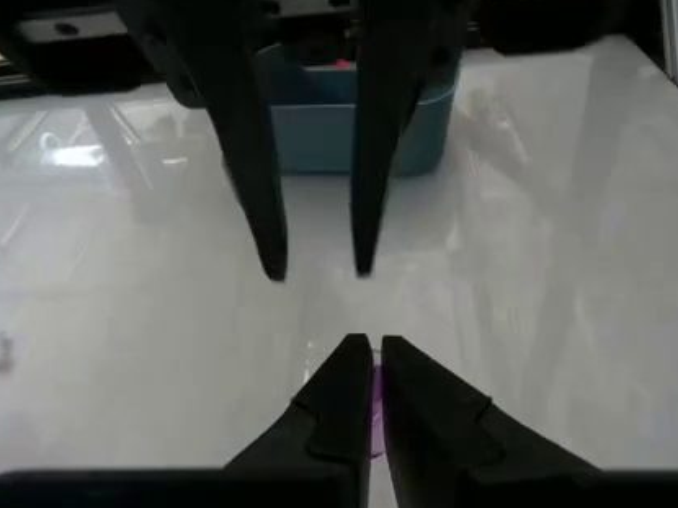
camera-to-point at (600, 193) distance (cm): 33.8
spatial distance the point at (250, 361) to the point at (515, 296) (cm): 14.4
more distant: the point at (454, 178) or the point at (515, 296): point at (454, 178)
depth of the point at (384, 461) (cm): 22.4
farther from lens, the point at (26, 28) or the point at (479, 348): point at (479, 348)
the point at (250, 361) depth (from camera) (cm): 27.0
